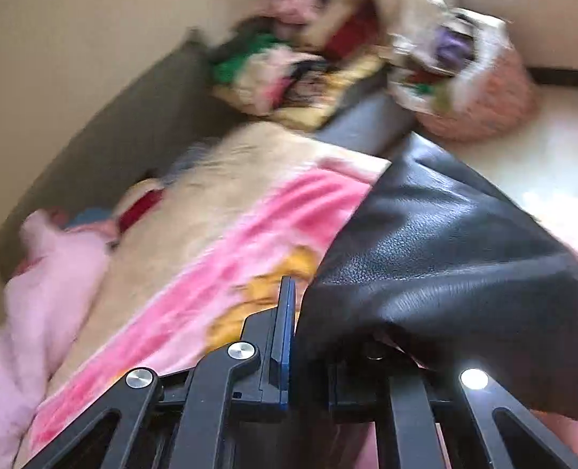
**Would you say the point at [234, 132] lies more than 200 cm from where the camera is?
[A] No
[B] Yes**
[A] No

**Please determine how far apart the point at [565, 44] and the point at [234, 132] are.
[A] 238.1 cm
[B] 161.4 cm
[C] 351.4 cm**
[B] 161.4 cm

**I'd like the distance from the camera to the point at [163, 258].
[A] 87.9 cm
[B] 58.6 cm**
[A] 87.9 cm

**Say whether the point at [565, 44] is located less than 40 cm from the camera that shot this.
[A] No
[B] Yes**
[A] No

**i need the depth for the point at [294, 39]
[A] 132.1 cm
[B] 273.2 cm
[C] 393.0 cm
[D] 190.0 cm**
[A] 132.1 cm

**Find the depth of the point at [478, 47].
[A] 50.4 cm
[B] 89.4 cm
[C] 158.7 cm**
[B] 89.4 cm

